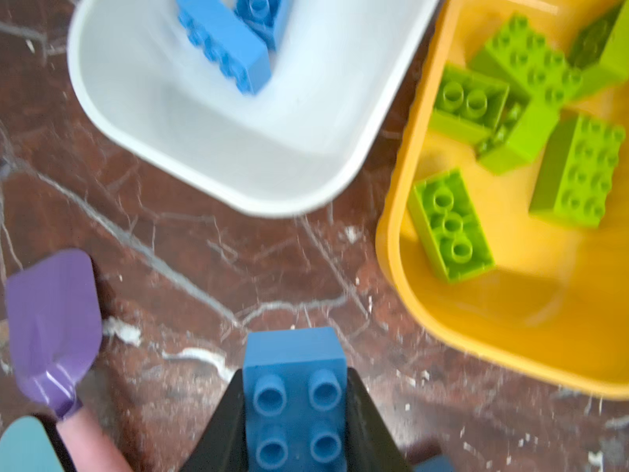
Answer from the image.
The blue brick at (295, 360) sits 3.1 inches from the camera.
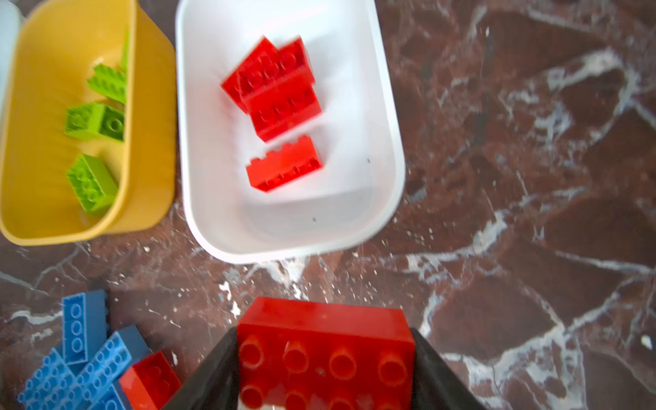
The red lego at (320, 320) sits 3.2 inches from the camera.
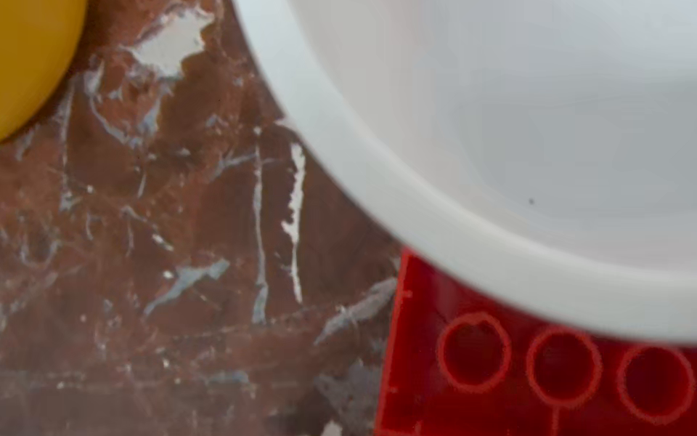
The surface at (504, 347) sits 3.3 inches from the camera.
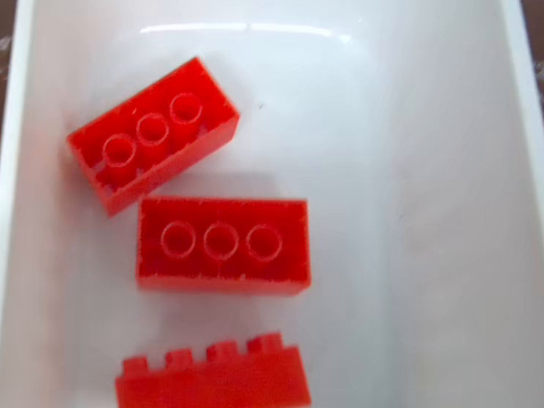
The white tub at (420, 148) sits 9.0 inches from the camera.
